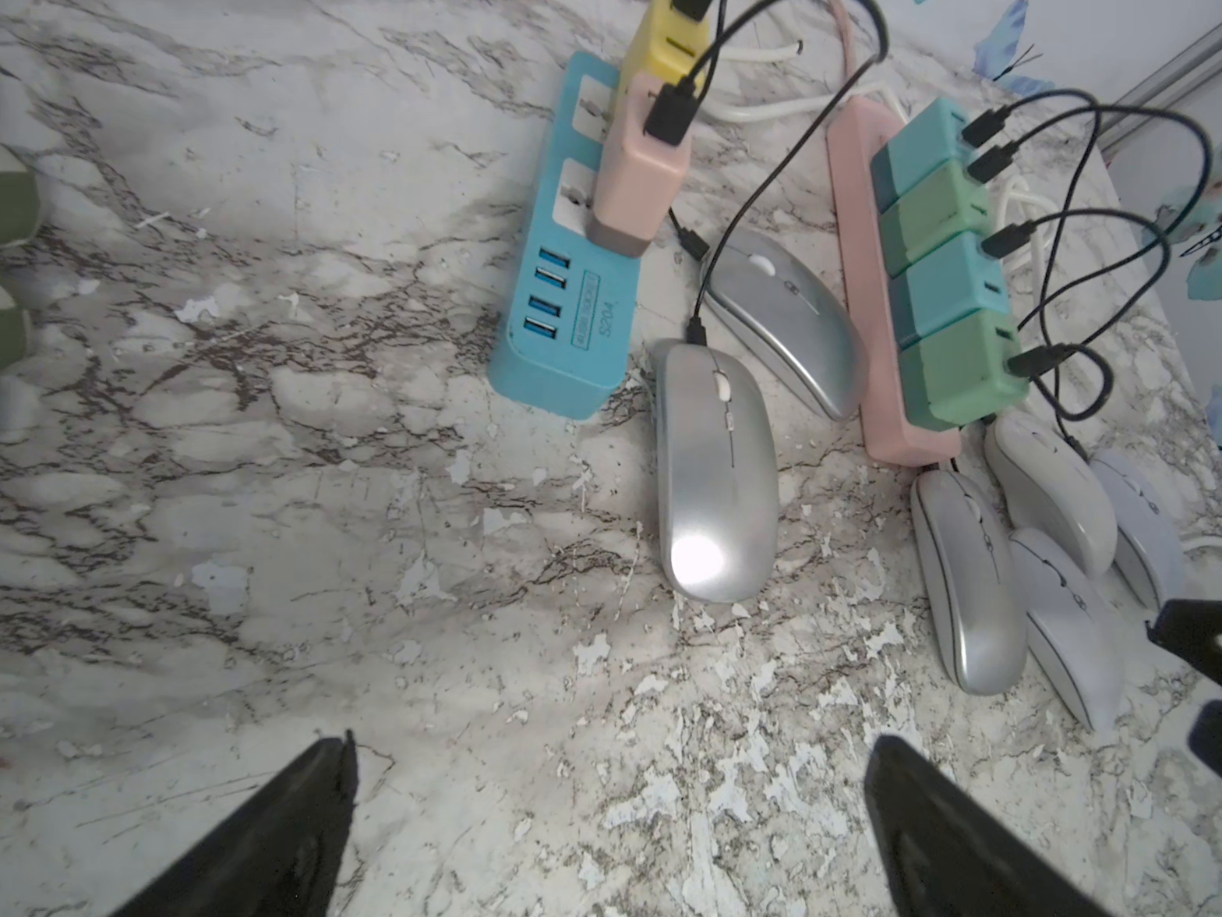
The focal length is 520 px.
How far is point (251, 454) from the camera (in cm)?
17.8
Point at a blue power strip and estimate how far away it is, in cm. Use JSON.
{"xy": [559, 359], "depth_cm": 19.8}
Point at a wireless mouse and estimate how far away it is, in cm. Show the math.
Location: (777, 306)
Edges: (721, 251), (863, 392)
Span in the image = √((863 − 721)² + (392 − 251)²) = 200 px
True span ≈ 10.5 cm
Distance from the camera = focal length × true span / span in the image = 520 × 10.5 / 200 = 27.3 cm
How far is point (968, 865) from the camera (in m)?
0.069
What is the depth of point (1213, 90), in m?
0.533
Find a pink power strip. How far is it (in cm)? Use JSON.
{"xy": [897, 443], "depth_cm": 27.7}
